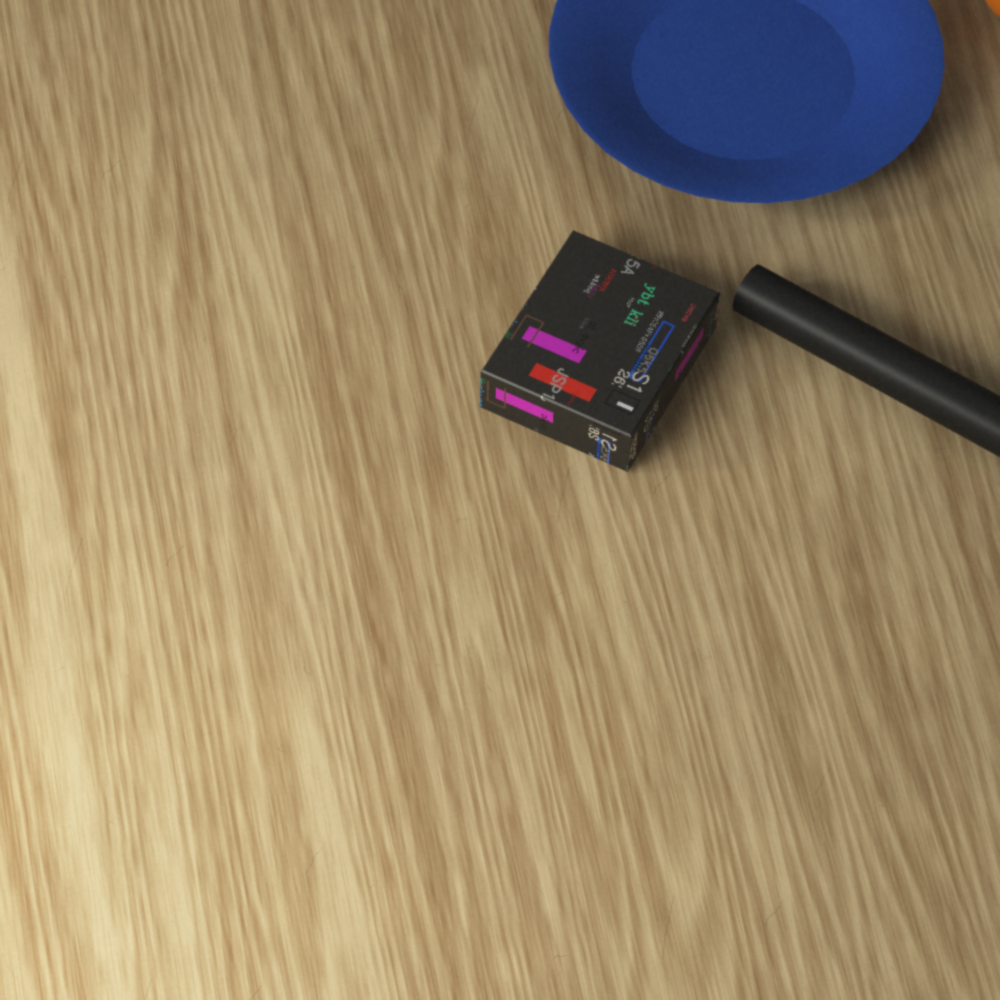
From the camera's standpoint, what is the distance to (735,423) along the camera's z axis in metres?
1.718

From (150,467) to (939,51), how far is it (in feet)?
1.446

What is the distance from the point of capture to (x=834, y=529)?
168.7 centimetres

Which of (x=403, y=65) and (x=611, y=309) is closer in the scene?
(x=611, y=309)

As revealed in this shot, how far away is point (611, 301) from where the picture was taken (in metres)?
1.719

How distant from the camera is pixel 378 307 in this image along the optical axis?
1.750 m

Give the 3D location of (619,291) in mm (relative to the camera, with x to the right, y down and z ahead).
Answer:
(55, -96, 1722)

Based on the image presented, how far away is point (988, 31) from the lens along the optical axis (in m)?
1.854

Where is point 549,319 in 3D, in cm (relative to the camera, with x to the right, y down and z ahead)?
(2.3, -8.3, 171.2)

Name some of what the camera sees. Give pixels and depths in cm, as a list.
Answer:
- box (599, 350): 170.3 cm

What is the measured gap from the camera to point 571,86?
1.801 meters

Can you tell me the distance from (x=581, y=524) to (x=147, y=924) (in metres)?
0.275

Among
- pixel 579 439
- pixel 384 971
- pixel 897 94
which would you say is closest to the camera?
pixel 384 971

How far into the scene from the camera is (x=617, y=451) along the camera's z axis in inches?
66.60

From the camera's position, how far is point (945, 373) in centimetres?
170.5

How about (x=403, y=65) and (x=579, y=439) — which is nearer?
(x=579, y=439)

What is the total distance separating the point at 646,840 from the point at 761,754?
2.62 inches

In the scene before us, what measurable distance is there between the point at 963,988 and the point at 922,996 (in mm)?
18
